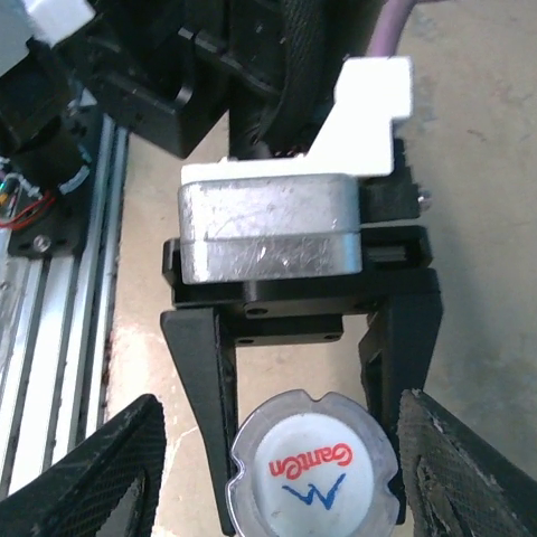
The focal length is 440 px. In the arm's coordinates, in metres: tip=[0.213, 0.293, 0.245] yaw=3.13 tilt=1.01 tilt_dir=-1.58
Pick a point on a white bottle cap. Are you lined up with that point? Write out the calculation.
White bottle cap: at (316, 461)
Going straight down, the gripper lands at: (285, 441)
Gap right in the image ≈ 0.008 m
Gap up in the image ≈ -0.006 m
Image right, in the arm's axes = (cos(yaw), sin(yaw)) = (cos(3.13), sin(3.13)) = (-1.000, 0.012)
Image up, in the arm's axes = (-sin(yaw), cos(yaw)) = (-0.012, -1.000)
Move = gap right × image right + gap up × image up = 0.008 × (-1.000, 0.012) + (-0.006) × (-0.012, -1.000) = (-0.008, 0.006) m
New position = tip + move = (0.213, 0.293) + (-0.008, 0.006) = (0.205, 0.299) m
Length of the move = √((-0.008)² + 0.006²) = 0.010 m
Lined up (within 0.02 m)? 0.010 < 0.02, so yes
